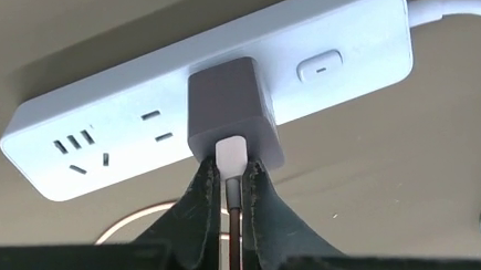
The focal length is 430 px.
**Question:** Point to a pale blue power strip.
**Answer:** (346, 34)

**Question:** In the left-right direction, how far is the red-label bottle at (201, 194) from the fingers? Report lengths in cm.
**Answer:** No red-label bottle in view.

